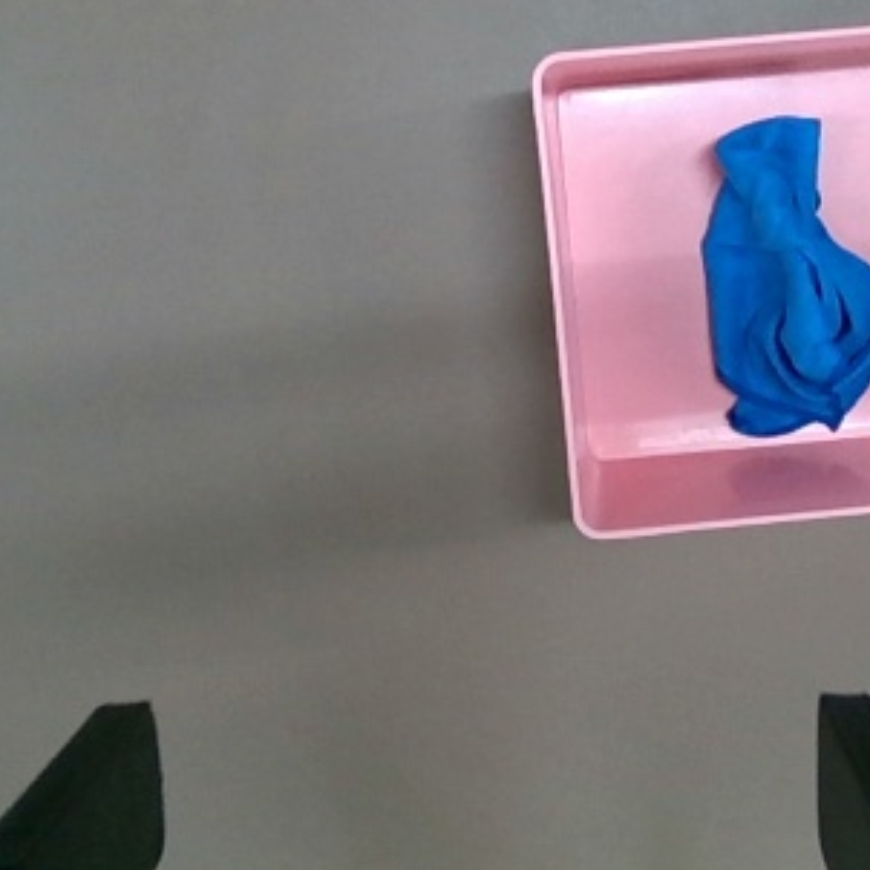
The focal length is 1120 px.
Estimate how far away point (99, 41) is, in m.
0.610
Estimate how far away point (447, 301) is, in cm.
63.3
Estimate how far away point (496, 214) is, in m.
0.625
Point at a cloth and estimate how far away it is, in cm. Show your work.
Location: (785, 283)
Endpoints: (792, 115), (823, 424)
Size in the image = sqrt((823 - 792)**2 + (424 - 115)**2) = 311 px
True size ~ 17.1 cm
Distance = focal length * true size / size in the image = 1120 * 17.1 / 311 = 61.6 cm
